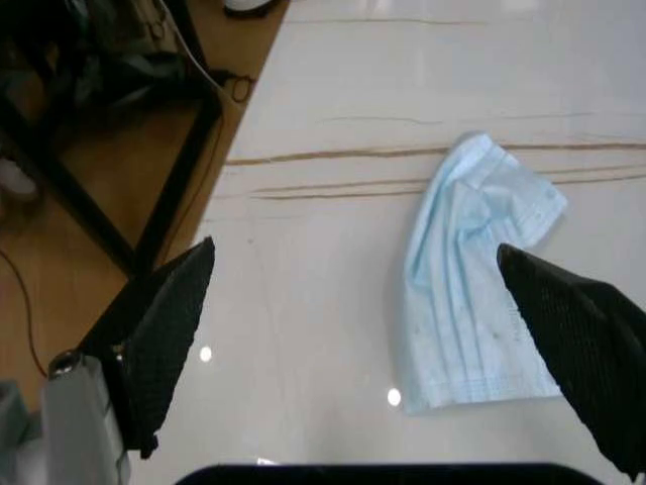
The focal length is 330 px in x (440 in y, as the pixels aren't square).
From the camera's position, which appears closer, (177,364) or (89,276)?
(177,364)

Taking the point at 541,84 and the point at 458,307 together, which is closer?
the point at 458,307

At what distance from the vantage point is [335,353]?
7.66 inches

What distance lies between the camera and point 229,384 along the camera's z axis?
0.639 feet

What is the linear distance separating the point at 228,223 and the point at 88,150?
1754 millimetres

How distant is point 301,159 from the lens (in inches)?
10.57

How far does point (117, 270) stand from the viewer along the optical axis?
4.009 feet

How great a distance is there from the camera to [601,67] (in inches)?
10.45

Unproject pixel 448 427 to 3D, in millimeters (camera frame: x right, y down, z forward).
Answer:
(67, 72, 169)

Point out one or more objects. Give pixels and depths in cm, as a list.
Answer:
- table (333, 152): 26.7 cm
- pale blue-white mask (479, 273): 20.3 cm

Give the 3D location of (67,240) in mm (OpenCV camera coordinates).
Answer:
(-1039, -2, 1326)

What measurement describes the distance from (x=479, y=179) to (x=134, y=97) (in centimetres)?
154.0

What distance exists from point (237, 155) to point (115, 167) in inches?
59.89

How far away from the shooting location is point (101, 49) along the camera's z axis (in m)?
1.573

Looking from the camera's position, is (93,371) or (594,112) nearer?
(93,371)

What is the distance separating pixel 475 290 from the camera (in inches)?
7.82

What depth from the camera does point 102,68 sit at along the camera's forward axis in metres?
1.475

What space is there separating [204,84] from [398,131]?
1448 mm
